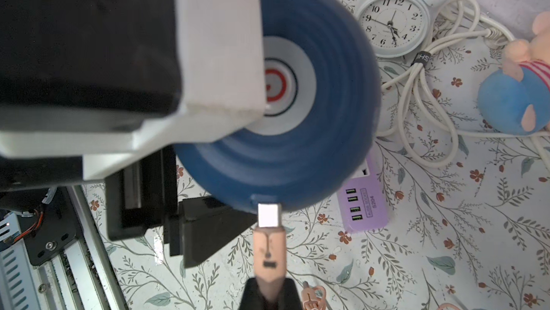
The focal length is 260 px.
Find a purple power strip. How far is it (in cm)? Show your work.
Location: (361, 198)
Edges: (338, 200), (381, 188)
Size in the image = sqrt((381 - 338)^2 + (200 - 188)^2) = 45 px
Real size ≈ 5.6 cm
Depth = focal length * real size / size in the image = 260 * 5.6 / 45 = 32.4 cm
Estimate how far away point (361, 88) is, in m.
0.08
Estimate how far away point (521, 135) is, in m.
0.34
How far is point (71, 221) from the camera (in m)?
0.37
